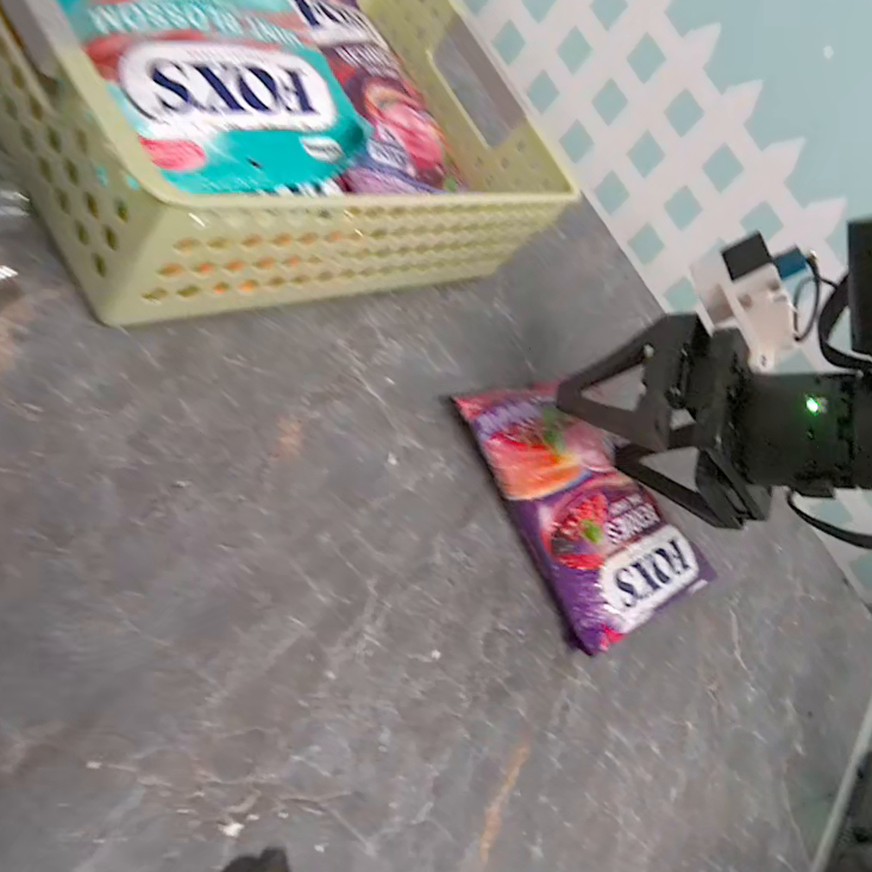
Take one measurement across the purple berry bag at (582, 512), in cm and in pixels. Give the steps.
Real span ≈ 14.6 cm
Edge pixels: (502, 390), (650, 616)
Span in the image = sqrt((650 - 502)^2 + (616 - 390)^2) = 270 px
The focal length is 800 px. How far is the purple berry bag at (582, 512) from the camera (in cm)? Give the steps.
Distance = focal length * real span / span in the image = 800 * 14.6 / 270 = 43.3 cm
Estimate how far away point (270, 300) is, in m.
0.39
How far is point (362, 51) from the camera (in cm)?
44.7
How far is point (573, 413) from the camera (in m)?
0.44
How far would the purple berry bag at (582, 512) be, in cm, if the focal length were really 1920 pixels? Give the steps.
Distance = focal length * real span / span in the image = 1920 * 14.6 / 270 = 103.8 cm
